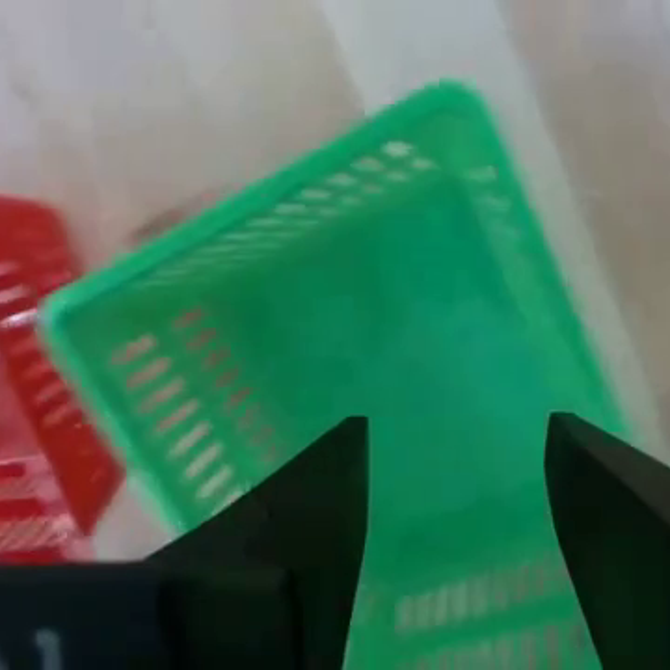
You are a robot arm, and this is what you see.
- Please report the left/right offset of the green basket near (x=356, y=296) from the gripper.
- 0.024 m to the left
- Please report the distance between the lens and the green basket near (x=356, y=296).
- 0.189 m
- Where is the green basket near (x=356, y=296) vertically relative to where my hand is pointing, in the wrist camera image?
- 0.001 m up
